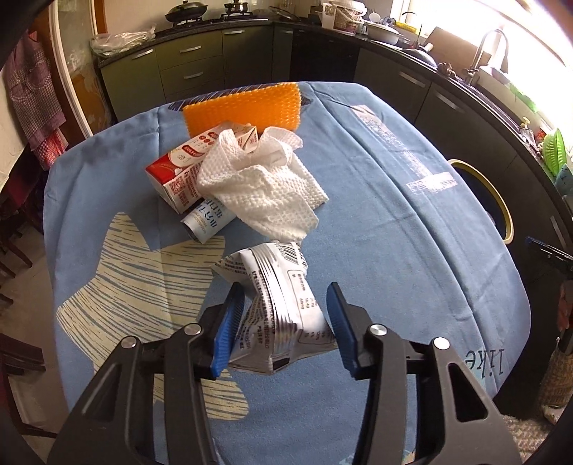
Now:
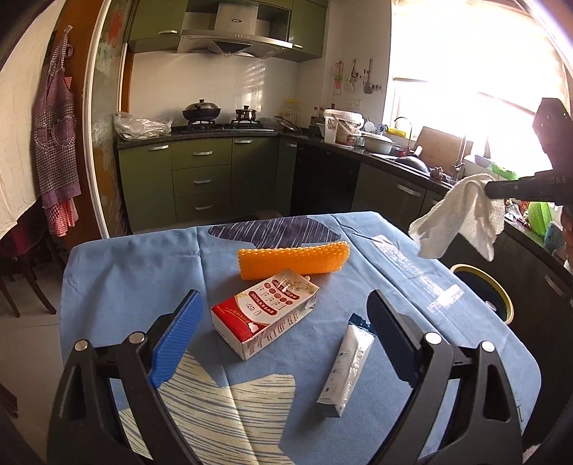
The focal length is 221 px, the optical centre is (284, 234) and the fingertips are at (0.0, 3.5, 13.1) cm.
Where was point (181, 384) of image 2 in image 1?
[120, 253]
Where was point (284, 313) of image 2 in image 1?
[209, 151]
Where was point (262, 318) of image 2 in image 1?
[189, 162]
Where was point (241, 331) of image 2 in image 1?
[166, 176]
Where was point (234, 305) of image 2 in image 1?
[166, 159]
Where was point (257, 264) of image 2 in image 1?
[199, 118]
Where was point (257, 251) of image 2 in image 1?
[200, 104]
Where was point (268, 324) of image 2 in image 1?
[192, 164]
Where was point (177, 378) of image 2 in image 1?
[118, 248]
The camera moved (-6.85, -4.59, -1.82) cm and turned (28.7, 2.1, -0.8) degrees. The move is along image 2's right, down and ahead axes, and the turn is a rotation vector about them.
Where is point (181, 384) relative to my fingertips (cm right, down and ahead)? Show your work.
In image 1: (120, 253)
Lens distortion: too large to triangulate
Estimated depth ~ 15.4 cm
Right of the camera ~ -9.7 cm
Down from the camera ~ 14.1 cm
From the fingertips = (right, down, depth) - fingertips = (-9.7, 14.1, 15.4) - (0.0, 3.5, 13.1) = (-9.7, 10.6, 2.3) cm
Is that point where the fingertips would close? no
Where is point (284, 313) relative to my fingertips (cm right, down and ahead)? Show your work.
In image 1: (209, 151)
Lens distortion: small
Without the rotation = (209, 151) rotated by (-28.7, -2.1, 0.8) degrees = (205, 264)
Disparity in x = 205 - 284 = -79 px
Pixels from centre = 205 - 284 = -79 px
Depth = (focal length * move right - pixels from centre * move ahead) / disparity = (221 * (-6.85) - (-79) * (-1.82)) / (-79) = (-1513.85 - 143.78) / (-79) = -1657.63 / (-79) = 21.0 cm
Right of the camera ~ 0.0 cm
Down from the camera ~ 7.8 cm
From the fingertips = (right, down, depth) - fingertips = (0.0, 7.8, 21.0) - (0.0, 3.5, 13.1) = (0.0, 4.3, 7.9) cm
Is that point where the fingertips would close? no
